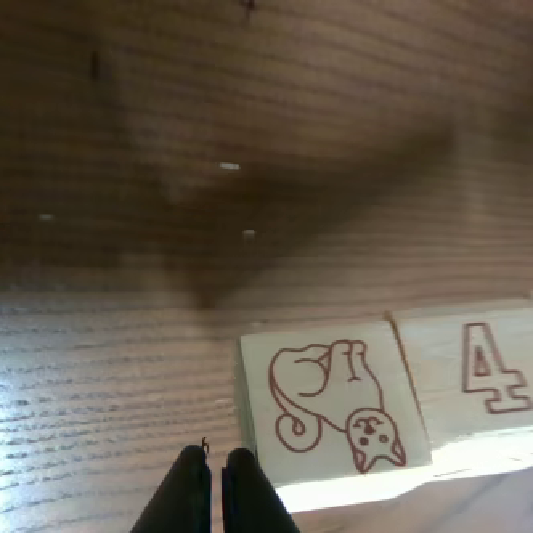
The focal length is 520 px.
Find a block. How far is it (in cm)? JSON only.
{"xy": [334, 431], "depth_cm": 8.6}
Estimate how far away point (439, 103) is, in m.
0.15
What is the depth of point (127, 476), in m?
0.14
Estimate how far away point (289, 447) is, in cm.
8.4
